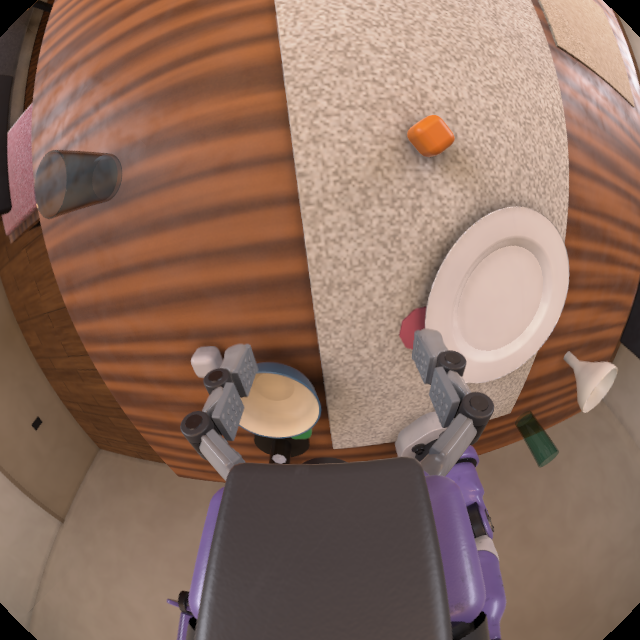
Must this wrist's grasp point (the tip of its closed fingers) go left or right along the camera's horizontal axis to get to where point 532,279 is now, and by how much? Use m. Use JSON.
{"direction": "right", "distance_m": 0.289}

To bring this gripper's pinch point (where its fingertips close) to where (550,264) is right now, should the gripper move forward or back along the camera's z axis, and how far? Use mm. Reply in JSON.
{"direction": "forward", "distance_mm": 119}

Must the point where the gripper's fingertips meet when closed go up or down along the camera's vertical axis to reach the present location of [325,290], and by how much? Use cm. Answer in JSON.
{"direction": "up", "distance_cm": 4.8}

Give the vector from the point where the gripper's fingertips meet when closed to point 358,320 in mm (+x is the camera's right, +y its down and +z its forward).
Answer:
(39, -15, 172)

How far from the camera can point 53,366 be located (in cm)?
136.9

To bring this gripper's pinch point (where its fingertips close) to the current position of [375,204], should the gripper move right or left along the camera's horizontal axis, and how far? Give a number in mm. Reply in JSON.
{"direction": "right", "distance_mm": 50}

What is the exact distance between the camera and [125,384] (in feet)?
1.207

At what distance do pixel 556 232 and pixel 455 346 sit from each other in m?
0.217

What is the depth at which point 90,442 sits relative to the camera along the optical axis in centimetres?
184.4

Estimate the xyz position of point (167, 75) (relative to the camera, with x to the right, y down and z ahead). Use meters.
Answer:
(-0.172, -0.276, 0.158)

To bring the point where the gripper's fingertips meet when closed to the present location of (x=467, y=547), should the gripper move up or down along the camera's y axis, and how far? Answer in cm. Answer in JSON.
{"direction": "down", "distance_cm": 3.0}

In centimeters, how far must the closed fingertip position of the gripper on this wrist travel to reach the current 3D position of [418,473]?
9.9

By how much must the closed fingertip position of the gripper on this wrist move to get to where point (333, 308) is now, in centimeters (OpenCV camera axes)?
(0.9, -2.9, 16.5)

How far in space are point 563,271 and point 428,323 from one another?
24.0cm

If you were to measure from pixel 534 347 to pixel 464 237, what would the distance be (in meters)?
0.243

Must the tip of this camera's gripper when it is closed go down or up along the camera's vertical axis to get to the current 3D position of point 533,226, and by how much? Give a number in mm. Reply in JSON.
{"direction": "up", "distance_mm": 130}

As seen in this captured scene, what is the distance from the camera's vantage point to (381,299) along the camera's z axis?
0.289m

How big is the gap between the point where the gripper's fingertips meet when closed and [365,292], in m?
0.168

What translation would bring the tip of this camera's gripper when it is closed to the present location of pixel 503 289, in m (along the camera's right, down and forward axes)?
(0.235, -0.056, 0.148)

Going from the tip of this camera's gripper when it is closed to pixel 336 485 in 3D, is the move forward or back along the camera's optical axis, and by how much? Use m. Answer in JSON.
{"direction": "back", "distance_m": 0.098}
